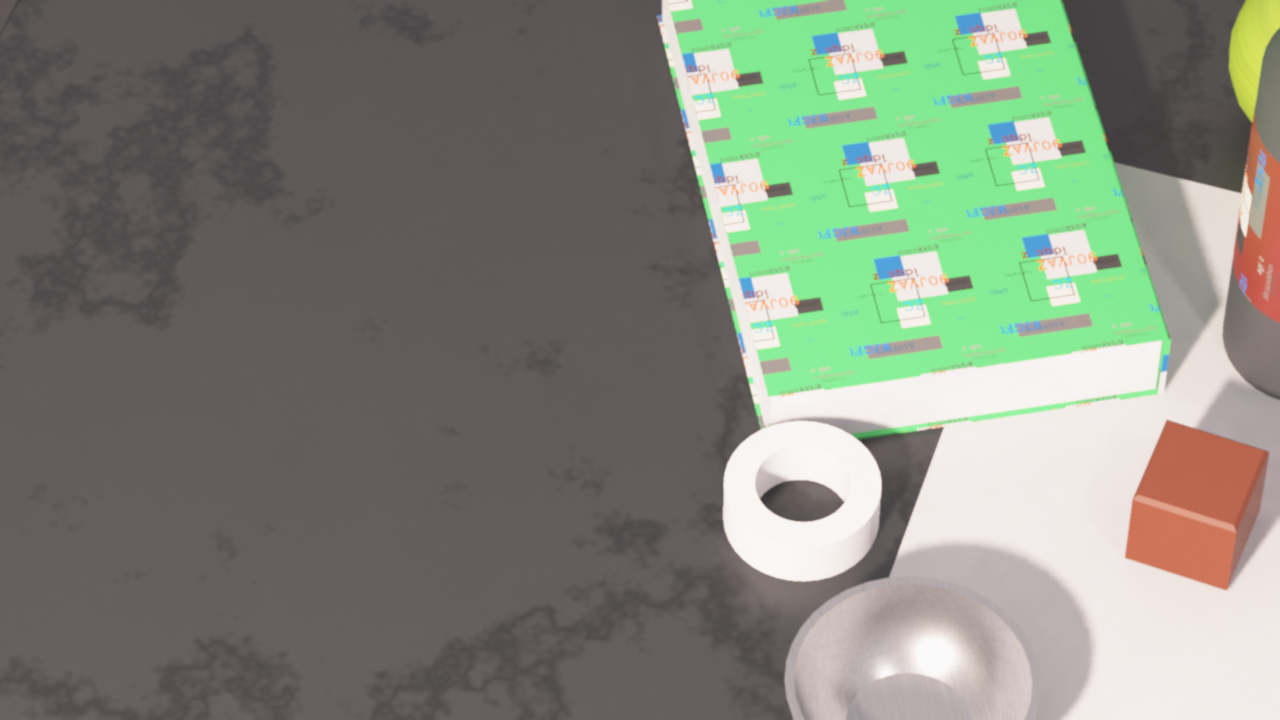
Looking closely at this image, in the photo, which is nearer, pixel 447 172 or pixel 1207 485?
pixel 1207 485

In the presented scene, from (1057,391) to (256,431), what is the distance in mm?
273

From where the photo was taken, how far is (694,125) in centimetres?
172.3

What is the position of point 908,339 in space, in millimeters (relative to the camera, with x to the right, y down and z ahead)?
(91, -7, 1638)

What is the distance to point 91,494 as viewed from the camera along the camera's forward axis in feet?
5.373

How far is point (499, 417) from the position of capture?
5.438 feet

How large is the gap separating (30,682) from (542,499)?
183mm

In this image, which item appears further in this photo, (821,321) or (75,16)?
(75,16)

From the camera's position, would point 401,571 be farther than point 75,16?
No

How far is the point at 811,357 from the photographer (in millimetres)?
1633

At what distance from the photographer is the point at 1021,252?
65.41 inches

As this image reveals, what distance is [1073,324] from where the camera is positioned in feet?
5.387

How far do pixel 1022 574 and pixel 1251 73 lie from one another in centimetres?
20.7

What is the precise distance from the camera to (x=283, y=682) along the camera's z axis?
1.590 m

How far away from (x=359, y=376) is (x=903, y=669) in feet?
0.728

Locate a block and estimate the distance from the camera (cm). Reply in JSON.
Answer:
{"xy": [1196, 504], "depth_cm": 158.9}

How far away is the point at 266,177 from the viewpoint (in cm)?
172.4

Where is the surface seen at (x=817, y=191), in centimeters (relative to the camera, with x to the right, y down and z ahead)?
(6.1, -5.8, 167.8)
